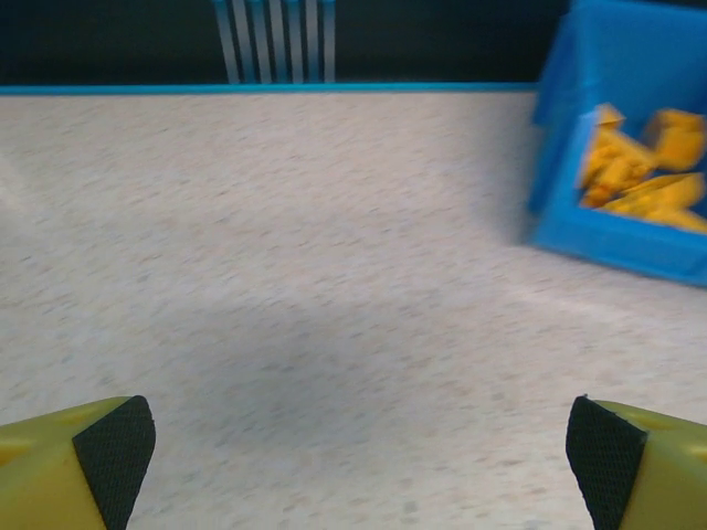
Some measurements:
Depth of the spot at [213, 63] from the viewer? Answer: Approx. 48.4 centimeters.
Depth of the tray at [619, 237] from the viewer? Answer: Approx. 28.8 centimeters.
Depth of the spot at [435, 33] from the viewer? Answer: Approx. 48.2 centimeters.
Depth of the orange legos at [641, 166] from the viewer? Answer: Approx. 36.0 centimeters.
Depth of the spot at [309, 133] from the viewer? Answer: Approx. 42.7 centimeters.
